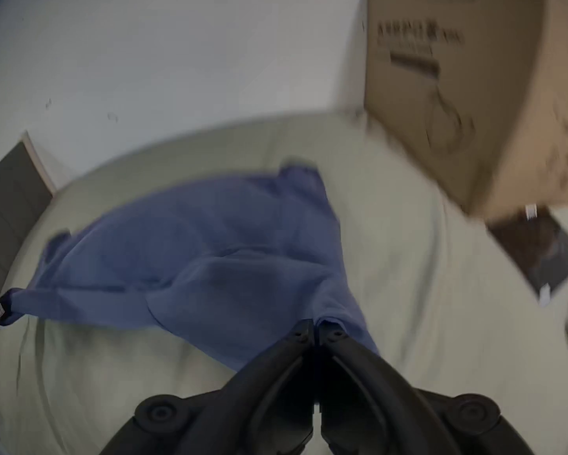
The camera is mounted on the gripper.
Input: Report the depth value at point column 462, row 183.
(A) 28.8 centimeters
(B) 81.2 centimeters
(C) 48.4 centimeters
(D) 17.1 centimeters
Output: A
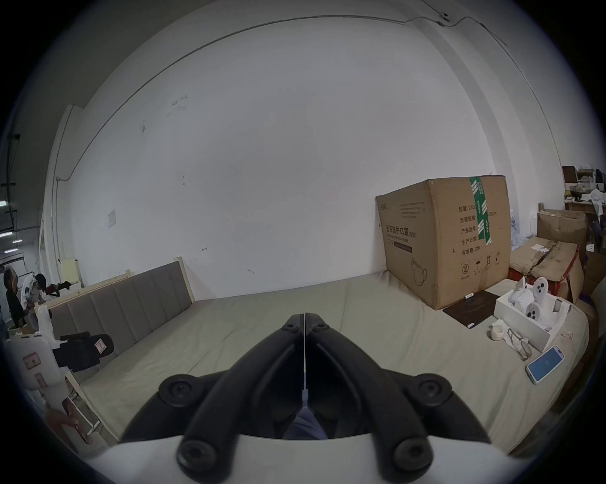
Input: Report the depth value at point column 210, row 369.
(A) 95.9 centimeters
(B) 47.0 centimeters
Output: B
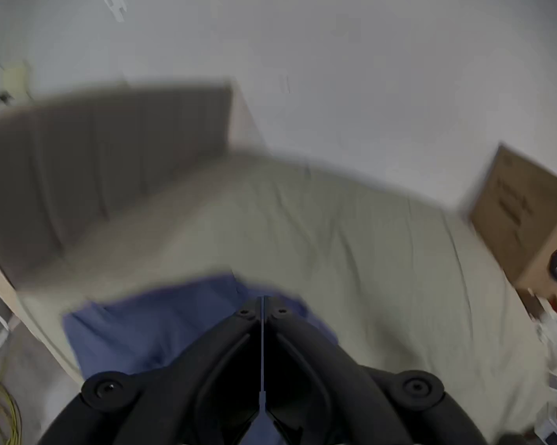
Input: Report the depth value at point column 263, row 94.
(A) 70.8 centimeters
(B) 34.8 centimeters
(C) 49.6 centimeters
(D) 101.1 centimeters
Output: D
